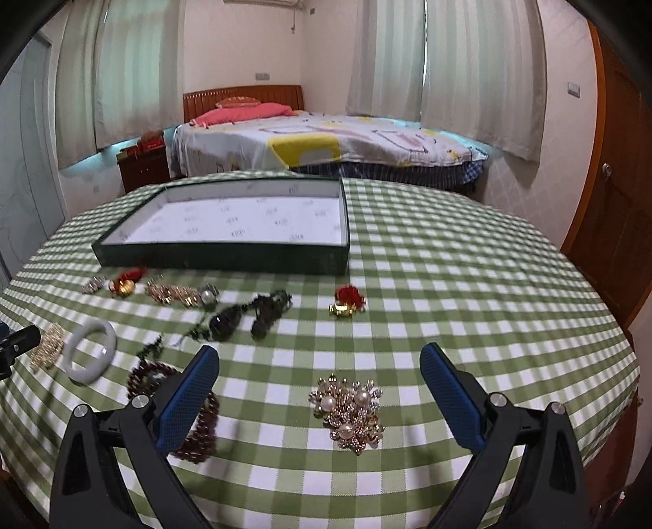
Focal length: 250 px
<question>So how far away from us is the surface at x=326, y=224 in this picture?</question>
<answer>approximately 32.2 centimetres</answer>
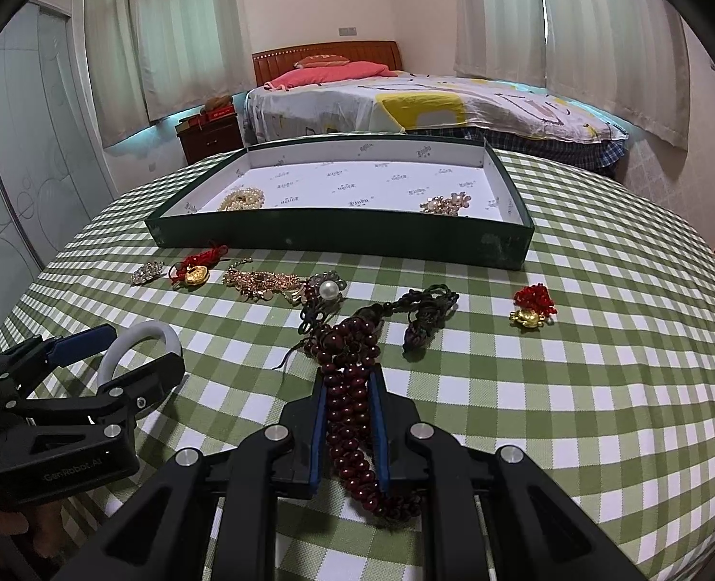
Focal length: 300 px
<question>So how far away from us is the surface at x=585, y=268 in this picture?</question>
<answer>approximately 17.7 centimetres</answer>
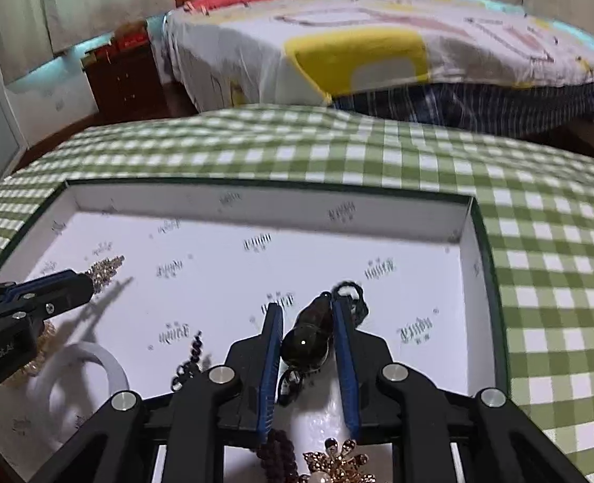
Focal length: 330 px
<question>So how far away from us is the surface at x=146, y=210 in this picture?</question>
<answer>approximately 23.4 centimetres</answer>
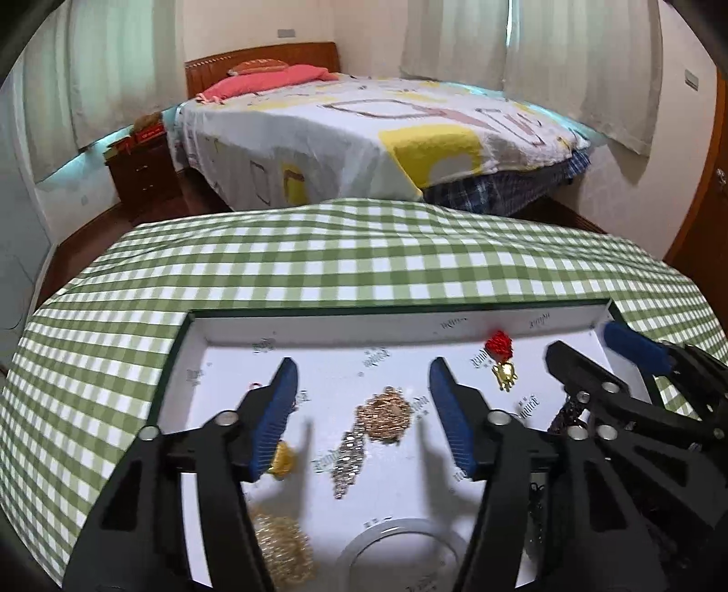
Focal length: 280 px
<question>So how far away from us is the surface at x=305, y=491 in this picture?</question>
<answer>approximately 12.0 centimetres</answer>
